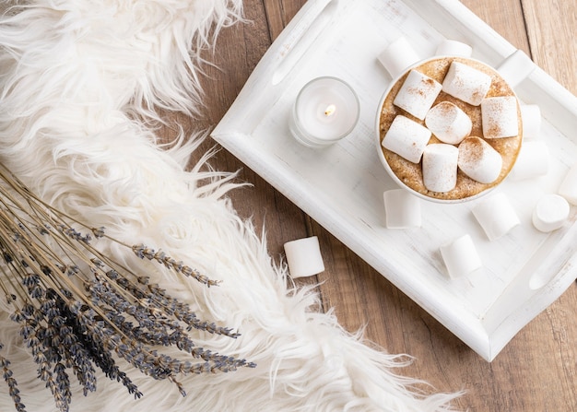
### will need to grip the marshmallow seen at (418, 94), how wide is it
28 mm

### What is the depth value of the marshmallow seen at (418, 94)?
572 mm

